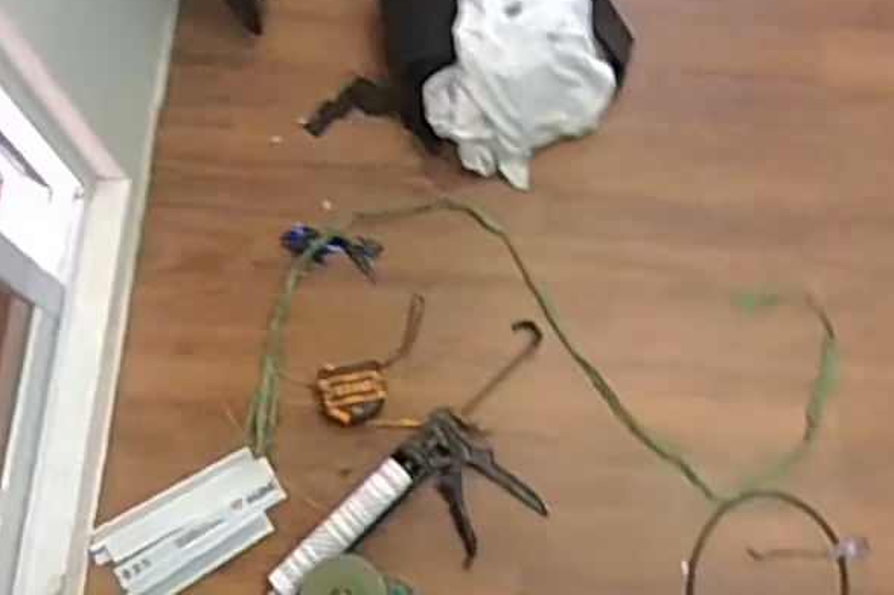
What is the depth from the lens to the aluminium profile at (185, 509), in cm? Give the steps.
Edges: (89, 550), (274, 471)
Physical size across the view ≈ 26.2 cm
Size in pixels = √((274 − 89)² + (550 − 471)²) = 201 px
Focal length ≈ 970 px
Depth = focal length × physical size / size in pixels = 970 × 26.2 / 201 = 126.4 cm
